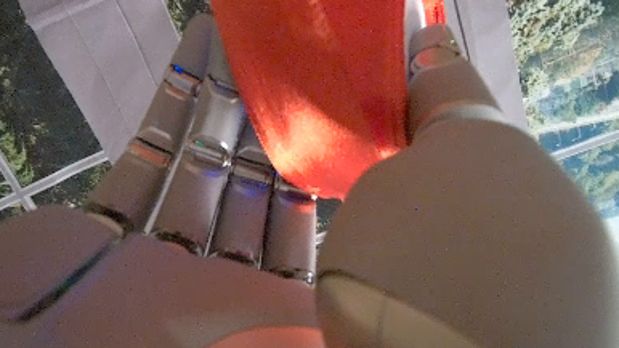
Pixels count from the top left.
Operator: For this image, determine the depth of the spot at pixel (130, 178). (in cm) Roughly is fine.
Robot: roughly 9 cm
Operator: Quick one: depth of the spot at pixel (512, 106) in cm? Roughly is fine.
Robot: roughly 41 cm
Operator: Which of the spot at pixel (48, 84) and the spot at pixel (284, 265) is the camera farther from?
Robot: the spot at pixel (48, 84)
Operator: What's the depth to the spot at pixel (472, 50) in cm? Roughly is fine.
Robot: roughly 39 cm
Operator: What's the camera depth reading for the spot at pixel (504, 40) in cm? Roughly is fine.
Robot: roughly 39 cm
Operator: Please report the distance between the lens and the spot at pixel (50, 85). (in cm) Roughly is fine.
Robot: roughly 41 cm
